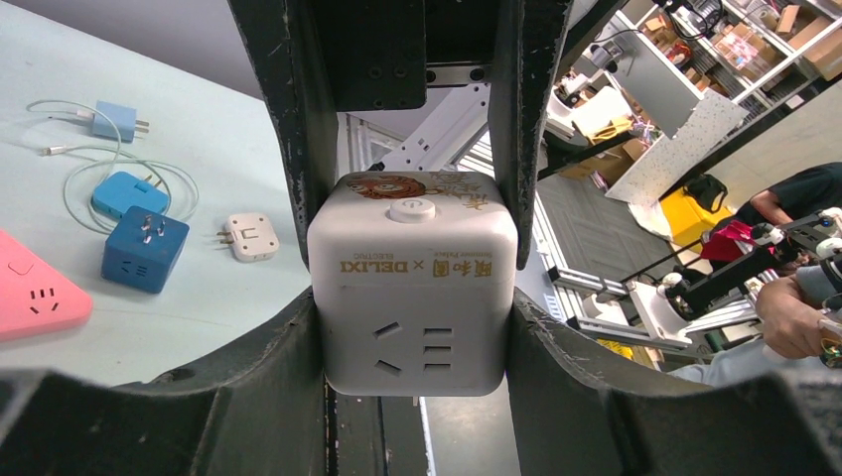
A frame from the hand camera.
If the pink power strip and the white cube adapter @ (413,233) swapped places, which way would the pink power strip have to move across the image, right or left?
right
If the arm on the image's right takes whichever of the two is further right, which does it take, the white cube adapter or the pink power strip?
the white cube adapter
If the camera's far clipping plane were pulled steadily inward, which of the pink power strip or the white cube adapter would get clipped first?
the pink power strip
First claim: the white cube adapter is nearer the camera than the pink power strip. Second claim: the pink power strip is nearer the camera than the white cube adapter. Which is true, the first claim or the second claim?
the first claim
